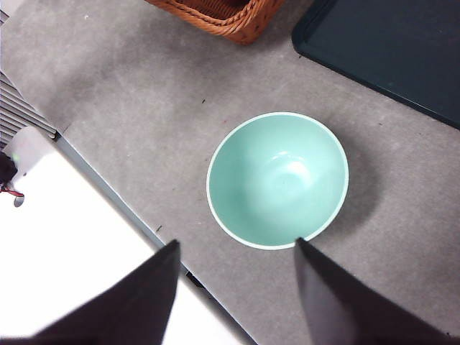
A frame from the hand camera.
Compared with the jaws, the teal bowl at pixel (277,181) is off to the right.
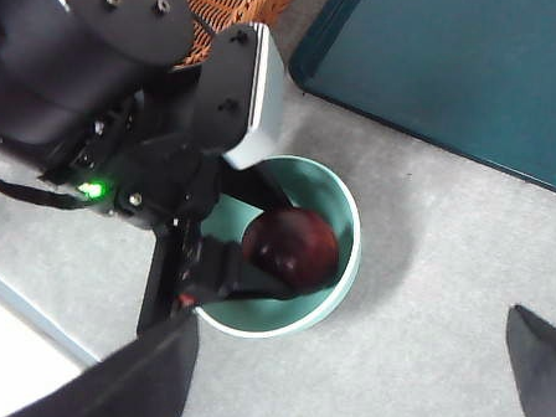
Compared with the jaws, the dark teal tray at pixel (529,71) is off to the right.
